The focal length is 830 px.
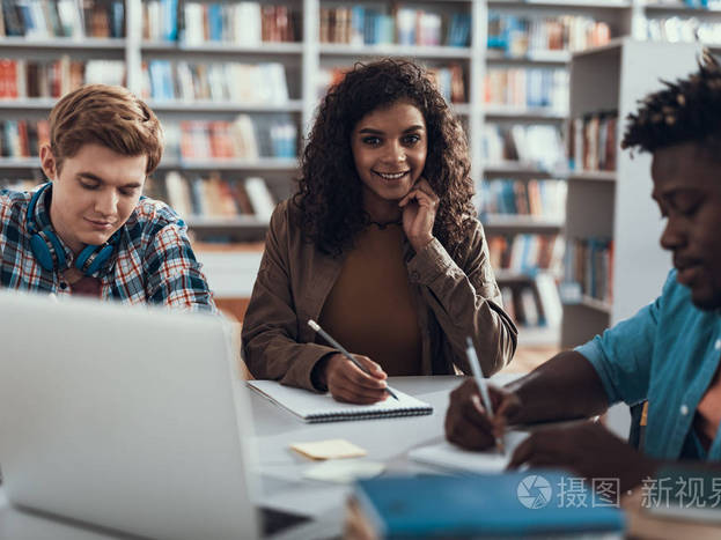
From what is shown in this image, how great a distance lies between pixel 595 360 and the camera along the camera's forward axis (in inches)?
54.0

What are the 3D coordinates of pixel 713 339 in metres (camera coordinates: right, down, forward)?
(0.51, 0.10, 1.20)

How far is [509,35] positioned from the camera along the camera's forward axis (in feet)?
17.0

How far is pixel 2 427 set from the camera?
90 cm

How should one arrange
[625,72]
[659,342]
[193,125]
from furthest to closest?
[193,125], [625,72], [659,342]

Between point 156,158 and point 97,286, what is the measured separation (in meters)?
0.28

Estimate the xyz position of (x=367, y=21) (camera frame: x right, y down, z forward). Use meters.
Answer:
(0.04, -1.50, 5.04)

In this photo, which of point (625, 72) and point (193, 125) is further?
point (193, 125)

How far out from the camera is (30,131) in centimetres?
479

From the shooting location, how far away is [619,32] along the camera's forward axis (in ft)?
17.6

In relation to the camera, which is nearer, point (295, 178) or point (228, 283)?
point (295, 178)

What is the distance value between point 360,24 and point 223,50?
2.73 feet

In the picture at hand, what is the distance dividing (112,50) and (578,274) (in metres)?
2.99

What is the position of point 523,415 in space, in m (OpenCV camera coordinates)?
(0.25, 0.22, 1.28)

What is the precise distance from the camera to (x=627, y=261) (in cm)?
343

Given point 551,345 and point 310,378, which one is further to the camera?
point 551,345

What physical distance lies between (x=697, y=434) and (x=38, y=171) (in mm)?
4533

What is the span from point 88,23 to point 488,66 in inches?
97.0

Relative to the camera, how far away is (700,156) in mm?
1015

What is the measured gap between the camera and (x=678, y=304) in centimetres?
128

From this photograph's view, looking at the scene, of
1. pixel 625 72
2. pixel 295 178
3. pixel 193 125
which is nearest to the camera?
pixel 295 178

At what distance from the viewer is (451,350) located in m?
1.84

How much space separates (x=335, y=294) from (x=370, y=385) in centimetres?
49
